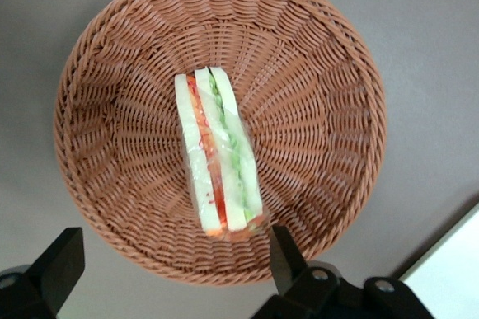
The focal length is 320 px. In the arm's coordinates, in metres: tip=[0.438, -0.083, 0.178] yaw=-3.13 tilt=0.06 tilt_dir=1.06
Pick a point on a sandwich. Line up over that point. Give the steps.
Sandwich: at (217, 158)
Going straight down, the gripper lands at: (202, 178)
Offset right in the picture ≈ 0.010 m
Offset up in the picture ≈ 0.012 m
Picture right, in the arm's axes = (cos(yaw), sin(yaw)) = (cos(-3.13), sin(-3.13)) = (-1.000, -0.012)
Picture up, in the arm's axes = (-sin(yaw), cos(yaw)) = (0.012, -1.000)
Move = offset right · picture right + offset up · picture up = 0.010 · (-1.000, -0.012) + 0.012 · (0.012, -1.000) = (-0.010, -0.012) m
Target = tip + move = (0.438, -0.083) + (-0.010, -0.012) = (0.428, -0.095) m
Length of the move = √((-0.010)² + (-0.012)²) = 0.016 m
Lined up already (within 0.02 m)? 0.016 < 0.02, so yes
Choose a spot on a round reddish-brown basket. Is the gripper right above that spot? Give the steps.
Round reddish-brown basket: at (116, 129)
Going straight down, the gripper lands at: (202, 178)
Offset right in the picture ≈ -0.094 m
Offset up in the picture ≈ 0.014 m
Picture right, in the arm's axes = (cos(yaw), sin(yaw)) = (cos(-3.13), sin(-3.13)) = (-1.000, -0.012)
Picture up, in the arm's axes = (-sin(yaw), cos(yaw)) = (0.012, -1.000)
Move = offset right · picture right + offset up · picture up = -0.094 · (-1.000, -0.012) + 0.014 · (0.012, -1.000) = (0.094, -0.013) m
Target = tip + move = (0.438, -0.083) + (0.094, -0.013) = (0.532, -0.096) m
Length of the move = √(0.094² + (-0.013)²) = 0.095 m
Lined up (within 0.02 m)? 0.095 ≥ 0.02, so no
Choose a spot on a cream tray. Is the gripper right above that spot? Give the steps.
Cream tray: at (454, 274)
Going straight down, the gripper lands at: (202, 178)
Offset right in the picture ≈ 0.280 m
Offset up in the picture ≈ -0.164 m
Picture right, in the arm's axes = (cos(yaw), sin(yaw)) = (cos(-3.13), sin(-3.13)) = (-1.000, -0.012)
Picture up, in the arm's axes = (-sin(yaw), cos(yaw)) = (0.012, -1.000)
Move = offset right · picture right + offset up · picture up = 0.280 · (-1.000, -0.012) + (-0.164) · (0.012, -1.000) = (-0.282, 0.161) m
Target = tip + move = (0.438, -0.083) + (-0.282, 0.161) = (0.156, 0.078) m
Length of the move = √((-0.282)² + 0.161²) = 0.325 m
Lined up (within 0.02 m)? 0.325 ≥ 0.02, so no
